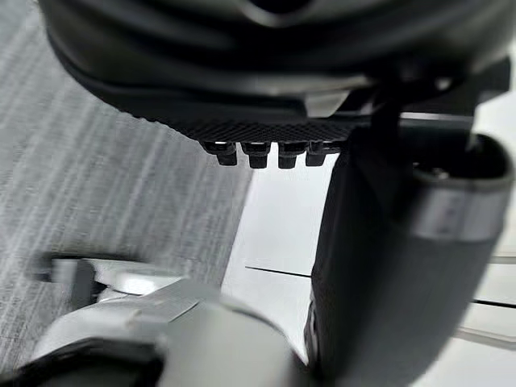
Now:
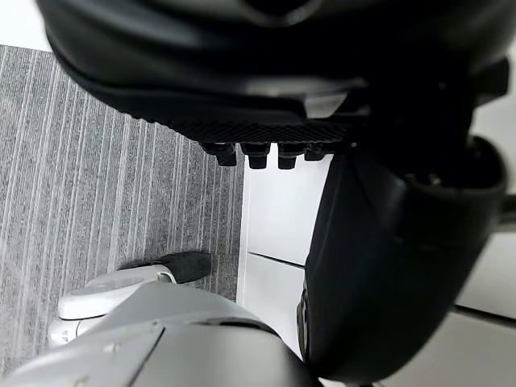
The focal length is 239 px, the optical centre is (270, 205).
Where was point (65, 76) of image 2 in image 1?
hidden
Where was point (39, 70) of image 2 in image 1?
hidden
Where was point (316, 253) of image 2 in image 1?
on the gripper
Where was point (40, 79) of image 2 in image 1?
hidden
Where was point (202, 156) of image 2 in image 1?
[215, 176]
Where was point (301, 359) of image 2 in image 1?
on the gripper
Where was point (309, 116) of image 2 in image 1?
on the gripper
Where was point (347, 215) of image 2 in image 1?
on the gripper
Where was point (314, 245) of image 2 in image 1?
on the gripper
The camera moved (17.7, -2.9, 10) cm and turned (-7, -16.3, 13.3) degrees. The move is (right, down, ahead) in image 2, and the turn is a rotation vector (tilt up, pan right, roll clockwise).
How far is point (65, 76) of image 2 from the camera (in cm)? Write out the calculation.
In image 1: hidden, so can't triangulate
Depth by eye ≈ 52.3 cm
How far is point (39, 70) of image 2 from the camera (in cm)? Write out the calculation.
In image 1: hidden, so can't triangulate
Depth by eye ≈ 51.0 cm
